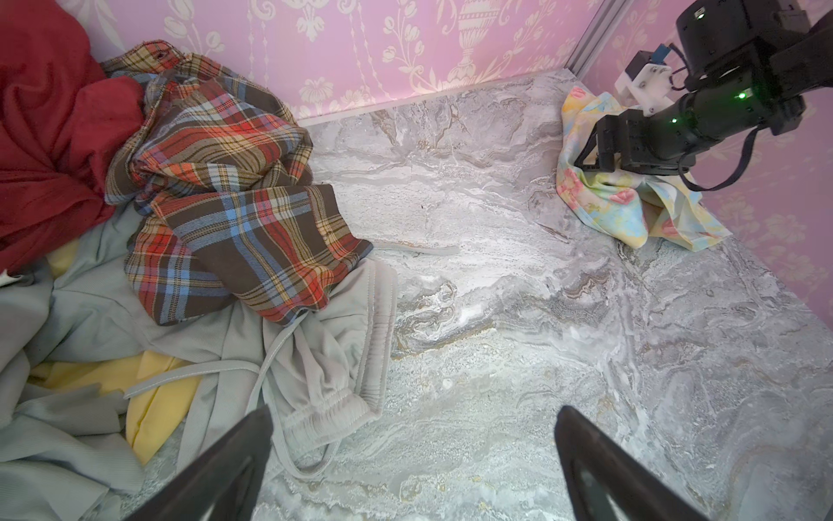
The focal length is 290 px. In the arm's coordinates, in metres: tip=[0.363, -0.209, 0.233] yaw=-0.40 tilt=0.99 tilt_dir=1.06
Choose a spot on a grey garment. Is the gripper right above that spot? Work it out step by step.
Grey garment: pixel (319, 380)
Where the gripper would land: (372, 431)
Error right in the picture: about -0.050 m
Error up in the picture: about 0.035 m
Picture right, in the arm's axes = (cos(yaw), sin(yaw)) = (cos(-0.40), sin(-0.40)) = (0.921, -0.389)
Picture up, in the arm's axes = (-sin(yaw), cos(yaw)) = (0.389, 0.921)
Move = error right * picture right + error up * picture up = -0.050 * (0.921, -0.389) + 0.035 * (0.389, 0.921) = (-0.032, 0.052) m
New position = tip + move = (0.363, -0.209) + (-0.032, 0.052) = (0.331, -0.157) m
Distance to move = sqrt((-0.032)^2 + 0.052^2) = 0.061 m
Lined up (within 0.02 m)? 0.061 >= 0.02, so no
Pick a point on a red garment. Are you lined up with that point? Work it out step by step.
Red garment: pixel (70, 114)
Where the gripper would land: (372, 431)
Error right in the picture: about -0.284 m
Error up in the picture: about 0.228 m
Picture right, in the arm's axes = (cos(yaw), sin(yaw)) = (cos(-0.40), sin(-0.40)) = (0.921, -0.389)
Picture up, in the arm's axes = (-sin(yaw), cos(yaw)) = (0.389, 0.921)
Move = error right * picture right + error up * picture up = -0.284 * (0.921, -0.389) + 0.228 * (0.389, 0.921) = (-0.173, 0.320) m
New position = tip + move = (0.363, -0.209) + (-0.173, 0.320) = (0.190, 0.111) m
Distance to move = sqrt((-0.173)^2 + 0.320^2) = 0.364 m
Lined up (within 0.02 m)? 0.364 >= 0.02, so no
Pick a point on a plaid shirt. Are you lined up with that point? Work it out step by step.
Plaid shirt: pixel (244, 232)
Where the gripper would land: (372, 431)
Error right in the picture: about -0.121 m
Error up in the picture: about 0.137 m
Picture right, in the arm's axes = (cos(yaw), sin(yaw)) = (cos(-0.40), sin(-0.40)) = (0.921, -0.389)
Picture up, in the arm's axes = (-sin(yaw), cos(yaw)) = (0.389, 0.921)
Move = error right * picture right + error up * picture up = -0.121 * (0.921, -0.389) + 0.137 * (0.389, 0.921) = (-0.058, 0.173) m
New position = tip + move = (0.363, -0.209) + (-0.058, 0.173) = (0.305, -0.036) m
Distance to move = sqrt((-0.058)^2 + 0.173^2) = 0.182 m
Lined up (within 0.02 m)? 0.182 >= 0.02, so no
